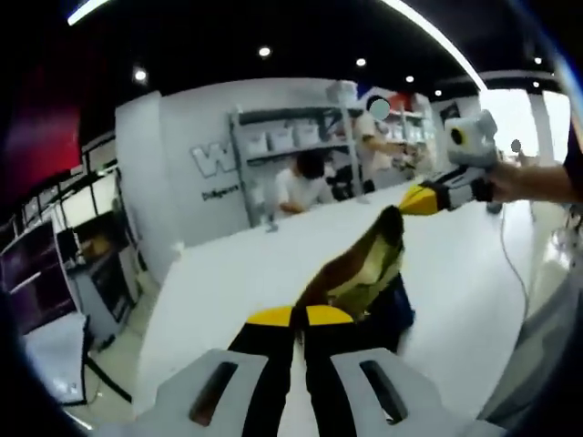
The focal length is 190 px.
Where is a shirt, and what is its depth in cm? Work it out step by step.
Position in the image: (294, 188)
Edge pixels: (276, 184), (334, 197)
Apparent size = sqrt((334 - 276)^2 + (197 - 184)^2) = 59 px
True size ≈ 50.5 cm
Distance from the camera = focal length * true size / apparent size = 190 * 50.5 / 59 = 162.6 cm
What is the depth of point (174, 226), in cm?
214.1
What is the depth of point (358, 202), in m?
1.22
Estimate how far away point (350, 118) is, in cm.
278.7
